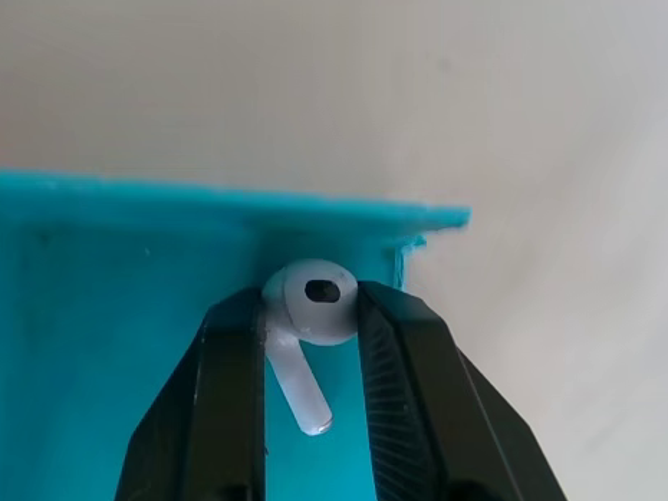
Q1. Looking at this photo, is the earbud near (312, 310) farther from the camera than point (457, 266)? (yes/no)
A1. no

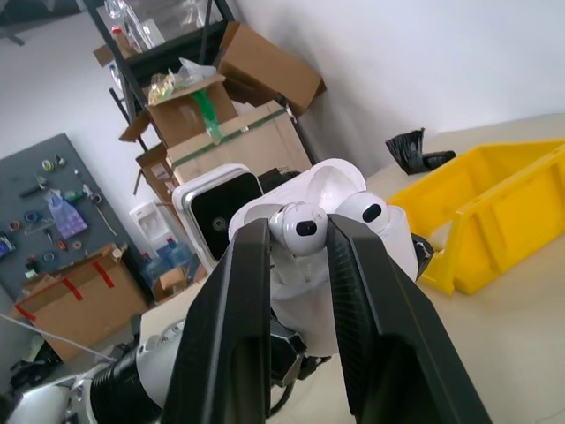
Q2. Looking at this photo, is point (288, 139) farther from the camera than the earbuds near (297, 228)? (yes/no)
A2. yes

